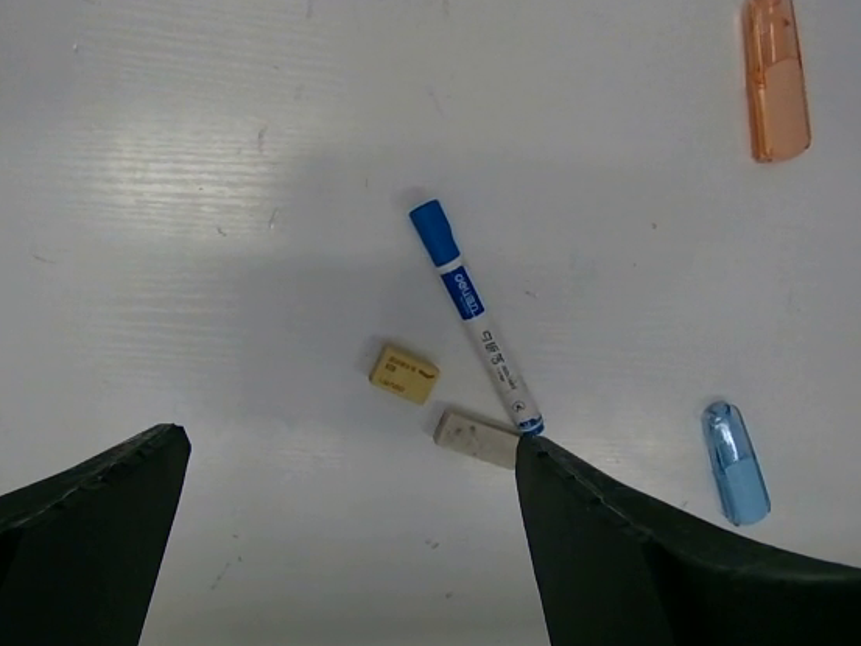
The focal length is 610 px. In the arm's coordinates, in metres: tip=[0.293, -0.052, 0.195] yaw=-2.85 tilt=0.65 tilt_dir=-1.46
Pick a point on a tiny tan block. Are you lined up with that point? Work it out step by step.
Tiny tan block: pixel (405, 375)
Spot straight below the gripper: (316, 323)
Offset right in the picture ≈ 0.047 m
Offset up in the picture ≈ -0.027 m
Picture right, in the arm's axes = (cos(yaw), sin(yaw)) = (cos(-2.85), sin(-2.85)) = (-0.958, -0.287)
Picture up, in the arm's axes = (-sin(yaw), cos(yaw)) = (0.287, -0.958)
Move = offset right * picture right + offset up * picture up = 0.047 * (-0.958, -0.287) + (-0.027) * (0.287, -0.958) = (-0.053, 0.012) m
Goal = tip + move = (0.293, -0.052) + (-0.053, 0.012) = (0.240, -0.040) m
Distance to move = sqrt((-0.053)^2 + 0.012^2) = 0.054 m
Lined up (within 0.02 m)? 0.054 >= 0.02, so no
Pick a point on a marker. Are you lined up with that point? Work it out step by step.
Marker: pixel (428, 220)
Spot straight below the gripper: (316, 323)
Offset right in the picture ≈ 0.057 m
Offset up in the picture ≈ 0.054 m
Picture right, in the arm's axes = (cos(yaw), sin(yaw)) = (cos(-2.85), sin(-2.85)) = (-0.958, -0.287)
Picture up, in the arm's axes = (-sin(yaw), cos(yaw)) = (0.287, -0.958)
Move = offset right * picture right + offset up * picture up = 0.057 * (-0.958, -0.287) + 0.054 * (0.287, -0.958) = (-0.039, -0.068) m
Goal = tip + move = (0.293, -0.052) + (-0.039, -0.068) = (0.254, -0.120) m
Distance to move = sqrt((-0.039)^2 + (-0.068)^2) = 0.078 m
Lined up (within 0.02 m)? 0.078 >= 0.02, so no
